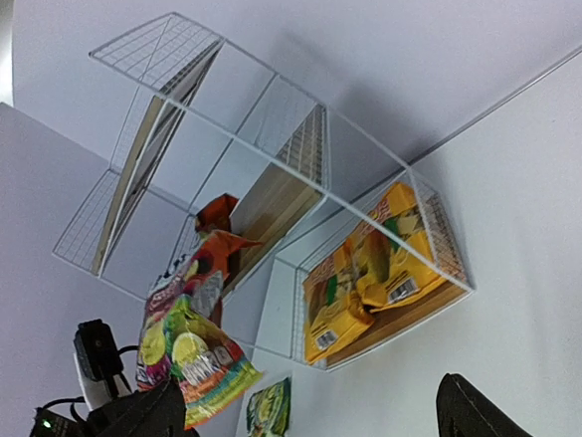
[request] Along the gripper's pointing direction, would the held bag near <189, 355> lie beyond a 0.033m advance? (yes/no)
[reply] yes
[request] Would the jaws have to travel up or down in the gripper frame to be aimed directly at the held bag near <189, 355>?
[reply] Down
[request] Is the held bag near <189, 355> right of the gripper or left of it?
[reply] Left!
